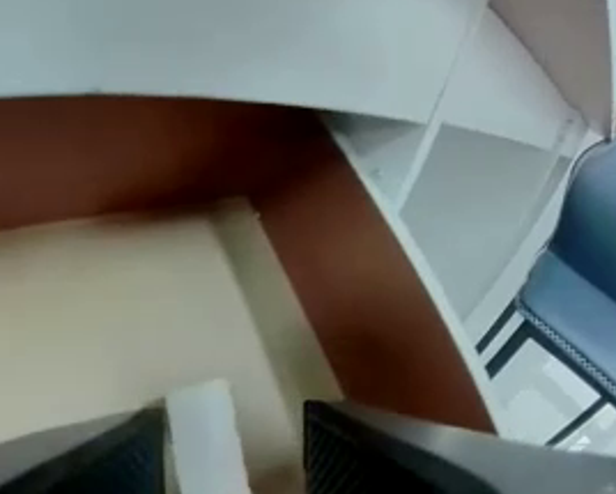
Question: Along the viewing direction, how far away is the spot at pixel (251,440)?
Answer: 18.9 cm

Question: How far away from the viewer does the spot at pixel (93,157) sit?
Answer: 15.5 cm

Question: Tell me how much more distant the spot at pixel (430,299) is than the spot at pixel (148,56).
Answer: 10.7 cm

